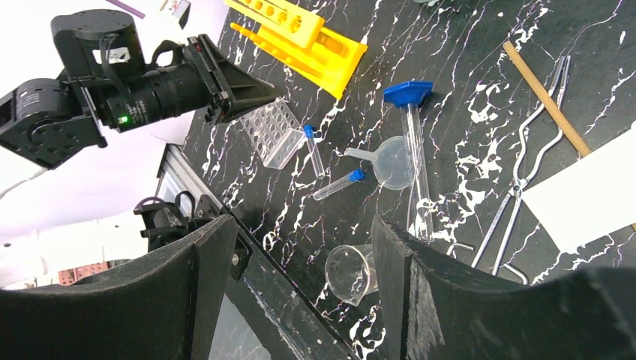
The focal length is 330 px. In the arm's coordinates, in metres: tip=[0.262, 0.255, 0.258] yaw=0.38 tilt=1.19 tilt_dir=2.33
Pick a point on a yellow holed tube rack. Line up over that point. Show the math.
Yellow holed tube rack: pixel (325, 60)
Going straight down, the gripper lands at: (472, 228)
Error right in the image: about -0.167 m
Error up in the image: about 0.238 m
Image right, in the arm's axes = (cos(yaw), sin(yaw)) = (cos(0.38), sin(0.38)) = (0.929, 0.371)
Image up, in the arm's axes = (-sin(yaw), cos(yaw)) = (-0.371, 0.929)
Move = error right * image right + error up * image up = -0.167 * (0.929, 0.371) + 0.238 * (-0.371, 0.929) = (-0.243, 0.159) m
New position = tip + move = (0.262, 0.255) + (-0.243, 0.159) = (0.019, 0.414) m
Length of the move = sqrt((-0.243)^2 + 0.159^2) = 0.290 m
Lined up to begin with (within 0.02 m)? 0.290 >= 0.02, so no
